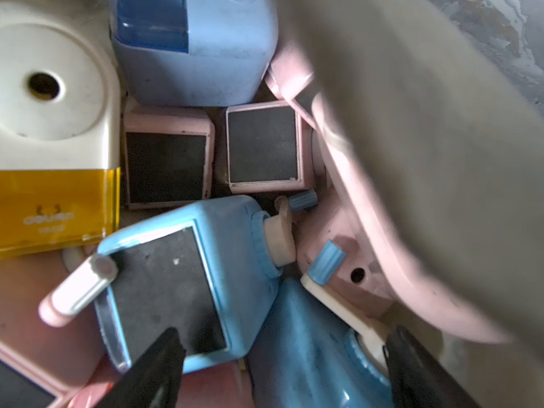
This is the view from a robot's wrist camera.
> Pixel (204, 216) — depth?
About 11.3 centimeters.
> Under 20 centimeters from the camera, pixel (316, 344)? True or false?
True.
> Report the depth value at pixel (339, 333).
About 13.8 centimeters.
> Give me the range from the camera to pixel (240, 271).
About 12.3 centimeters.
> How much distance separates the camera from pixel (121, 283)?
About 11.8 centimeters.
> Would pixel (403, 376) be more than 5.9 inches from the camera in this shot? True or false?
False.
